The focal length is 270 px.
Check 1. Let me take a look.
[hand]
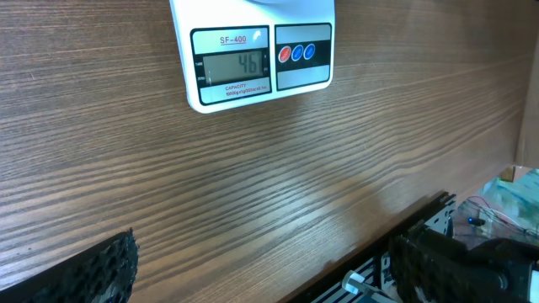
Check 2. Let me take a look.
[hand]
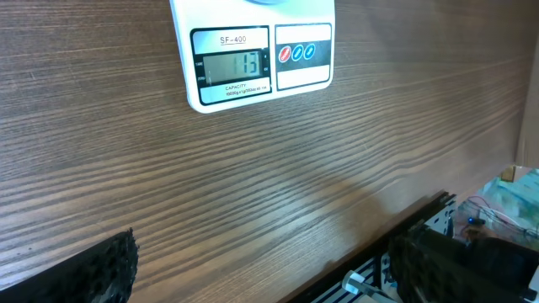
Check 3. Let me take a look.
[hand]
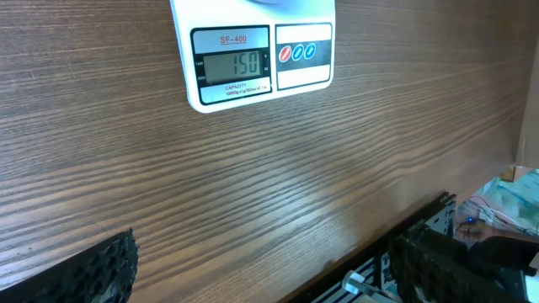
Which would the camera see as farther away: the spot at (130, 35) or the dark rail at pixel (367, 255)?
dark rail at pixel (367, 255)

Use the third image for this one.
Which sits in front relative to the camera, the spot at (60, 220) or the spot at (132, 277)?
spot at (132, 277)

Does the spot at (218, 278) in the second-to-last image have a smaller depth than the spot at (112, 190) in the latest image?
no

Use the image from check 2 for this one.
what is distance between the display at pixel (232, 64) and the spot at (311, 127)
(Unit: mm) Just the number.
121

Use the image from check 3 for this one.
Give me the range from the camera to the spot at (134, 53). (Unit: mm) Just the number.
190

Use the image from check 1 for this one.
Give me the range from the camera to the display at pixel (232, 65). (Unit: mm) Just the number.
213

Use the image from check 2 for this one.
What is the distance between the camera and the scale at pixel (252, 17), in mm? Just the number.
210

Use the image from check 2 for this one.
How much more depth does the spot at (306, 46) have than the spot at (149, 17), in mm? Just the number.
58

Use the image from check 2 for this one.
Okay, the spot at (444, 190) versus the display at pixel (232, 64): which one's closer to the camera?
display at pixel (232, 64)

